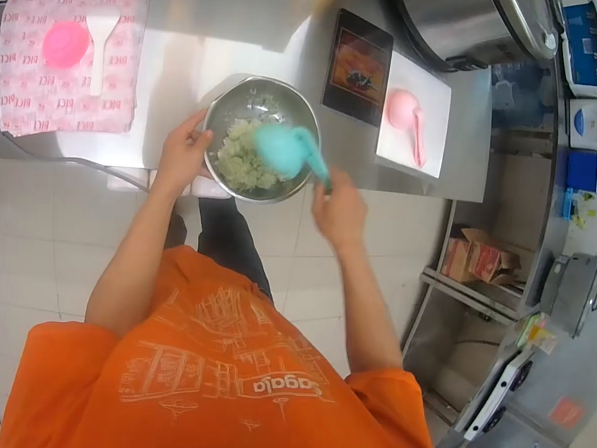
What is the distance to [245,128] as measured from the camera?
51.6 centimetres

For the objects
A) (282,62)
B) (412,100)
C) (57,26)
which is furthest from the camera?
(282,62)

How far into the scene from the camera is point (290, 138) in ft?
1.458

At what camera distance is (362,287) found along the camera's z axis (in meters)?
0.414

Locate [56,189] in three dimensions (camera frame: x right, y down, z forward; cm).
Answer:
(-104.1, -13.0, 102.0)

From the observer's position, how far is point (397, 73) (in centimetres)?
66.0

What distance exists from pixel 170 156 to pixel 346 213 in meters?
0.260

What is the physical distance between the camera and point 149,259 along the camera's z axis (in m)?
0.366

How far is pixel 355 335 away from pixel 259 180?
308 millimetres

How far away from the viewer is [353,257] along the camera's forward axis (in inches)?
16.57

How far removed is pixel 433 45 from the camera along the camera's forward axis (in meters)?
0.631

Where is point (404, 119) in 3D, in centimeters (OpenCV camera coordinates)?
(26.2, -24.0, 67.6)

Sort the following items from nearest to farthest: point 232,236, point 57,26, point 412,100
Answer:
1. point 57,26
2. point 412,100
3. point 232,236

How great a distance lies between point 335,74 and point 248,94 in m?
0.206

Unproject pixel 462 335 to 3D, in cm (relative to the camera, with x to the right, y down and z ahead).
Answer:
(142.9, 96.0, 222.6)

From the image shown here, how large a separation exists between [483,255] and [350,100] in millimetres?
1313

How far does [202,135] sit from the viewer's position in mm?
441

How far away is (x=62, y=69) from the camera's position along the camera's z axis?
0.364 meters

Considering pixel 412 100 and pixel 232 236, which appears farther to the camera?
pixel 232 236

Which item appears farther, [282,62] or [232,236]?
[282,62]

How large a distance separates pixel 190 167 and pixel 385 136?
0.466m

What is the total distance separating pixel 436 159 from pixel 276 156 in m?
0.538

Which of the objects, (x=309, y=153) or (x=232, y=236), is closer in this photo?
(x=309, y=153)
